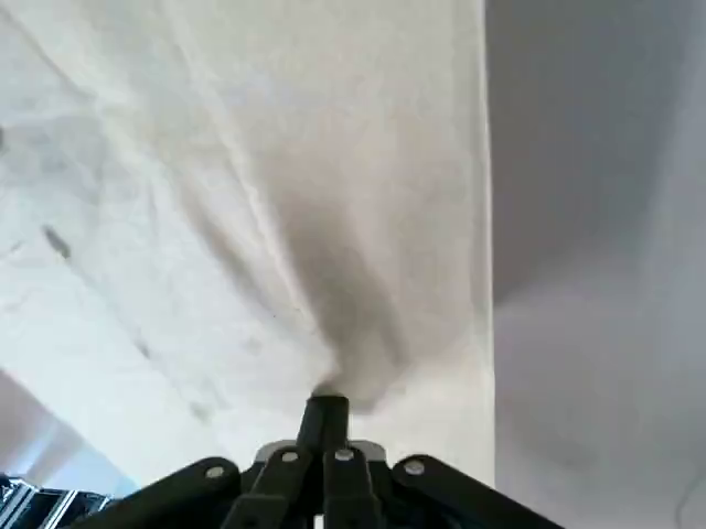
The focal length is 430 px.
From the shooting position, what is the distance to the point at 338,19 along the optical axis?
0.521 feet

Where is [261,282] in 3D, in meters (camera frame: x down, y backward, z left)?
(0.008, -0.216, 0.047)

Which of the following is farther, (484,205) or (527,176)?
(527,176)

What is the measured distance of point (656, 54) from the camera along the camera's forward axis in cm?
23.3

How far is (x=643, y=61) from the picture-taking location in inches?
9.28

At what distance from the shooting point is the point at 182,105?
179 mm

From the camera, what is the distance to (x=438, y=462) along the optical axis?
0.345ft

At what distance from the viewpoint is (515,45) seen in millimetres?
242

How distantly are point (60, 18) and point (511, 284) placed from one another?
0.33 metres

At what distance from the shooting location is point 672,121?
25.2 cm

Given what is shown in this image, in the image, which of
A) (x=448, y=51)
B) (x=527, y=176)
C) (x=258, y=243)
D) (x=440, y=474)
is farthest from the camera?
(x=527, y=176)

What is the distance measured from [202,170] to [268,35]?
0.06 meters

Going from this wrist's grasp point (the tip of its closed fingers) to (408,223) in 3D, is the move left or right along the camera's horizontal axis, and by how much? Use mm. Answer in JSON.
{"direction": "right", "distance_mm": 34}

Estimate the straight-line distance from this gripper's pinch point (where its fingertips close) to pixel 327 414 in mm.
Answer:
21

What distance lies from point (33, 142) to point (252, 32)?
0.12 meters

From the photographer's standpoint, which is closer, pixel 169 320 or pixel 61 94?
pixel 61 94

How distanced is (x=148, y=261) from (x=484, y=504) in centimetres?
19.9

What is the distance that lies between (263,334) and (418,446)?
12.0 cm

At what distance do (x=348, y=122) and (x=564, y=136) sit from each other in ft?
0.54

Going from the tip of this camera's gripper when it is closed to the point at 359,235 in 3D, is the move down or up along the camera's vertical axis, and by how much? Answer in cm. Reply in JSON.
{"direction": "up", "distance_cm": 6.9}

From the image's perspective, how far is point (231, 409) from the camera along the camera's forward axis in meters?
0.28

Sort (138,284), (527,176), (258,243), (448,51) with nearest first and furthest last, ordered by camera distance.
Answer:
(448,51), (258,243), (138,284), (527,176)

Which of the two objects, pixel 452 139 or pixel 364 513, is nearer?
pixel 364 513

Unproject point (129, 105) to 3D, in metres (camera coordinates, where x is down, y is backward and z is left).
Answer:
(-0.069, -0.180, 0.096)

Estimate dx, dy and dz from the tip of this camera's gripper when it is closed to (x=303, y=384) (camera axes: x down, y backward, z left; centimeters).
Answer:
(1.4, -9.2, 2.1)

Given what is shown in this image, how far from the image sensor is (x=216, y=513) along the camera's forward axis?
100mm

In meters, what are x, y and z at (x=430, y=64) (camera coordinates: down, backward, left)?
(-0.080, -0.169, -0.030)
